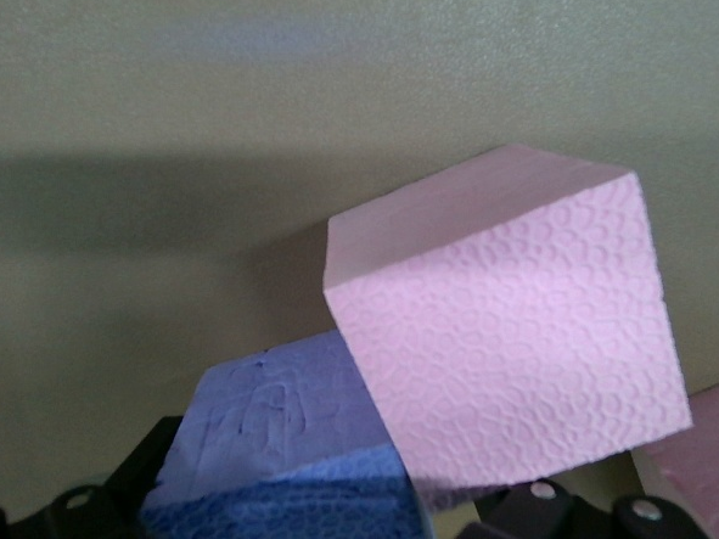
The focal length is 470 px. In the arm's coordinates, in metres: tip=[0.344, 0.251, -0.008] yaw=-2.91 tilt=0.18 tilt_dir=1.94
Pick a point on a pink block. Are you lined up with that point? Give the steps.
Pink block: at (514, 319)
Going straight down, the gripper lands at: (327, 419)
Gap right in the image ≈ 0.040 m
Gap up in the image ≈ 0.065 m
Image right, in the arm's axes = (cos(yaw), sin(yaw)) = (cos(-2.91), sin(-2.91)) = (-0.973, -0.230)
Image up, in the arm's axes = (-sin(yaw), cos(yaw)) = (0.230, -0.973)
Move = gap right × image right + gap up × image up = 0.040 × (-0.973, -0.230) + 0.065 × (0.230, -0.973) = (-0.024, -0.072) m
Goal = tip + move = (0.344, 0.251) + (-0.024, -0.072) = (0.320, 0.179) m
Distance to move = √((-0.024)² + (-0.072)²) = 0.076 m
Lined up (within 0.02 m)? 0.076 ≥ 0.02, so no
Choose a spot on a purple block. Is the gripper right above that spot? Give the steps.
Purple block: at (282, 442)
Going straight down, the gripper lands at: (327, 419)
Gap right in the image ≈ -0.008 m
Gap up in the image ≈ 0.028 m (measured parallel to the ground, though from here the point appears below the landing spot)
Image right, in the arm's axes = (cos(yaw), sin(yaw)) = (cos(-2.91), sin(-2.91)) = (-0.973, -0.230)
Image up, in the arm's axes = (-sin(yaw), cos(yaw)) = (0.230, -0.973)
Move = gap right × image right + gap up × image up = -0.008 × (-0.973, -0.230) + 0.028 × (0.230, -0.973) = (0.014, -0.025) m
Goal = tip + move = (0.344, 0.251) + (0.014, -0.025) = (0.358, 0.226) m
Distance to move = √(0.014² + (-0.025)²) = 0.029 m
Lined up (within 0.02 m)? 0.029 ≥ 0.02, so no
